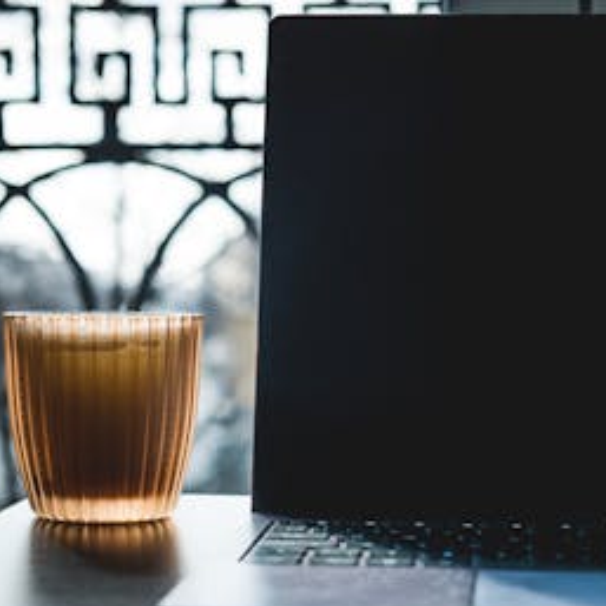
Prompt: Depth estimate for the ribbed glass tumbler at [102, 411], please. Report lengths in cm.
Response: Approximately 77.0 centimeters.

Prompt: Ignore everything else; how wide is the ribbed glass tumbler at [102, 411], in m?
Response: Approximately 0.079 meters.

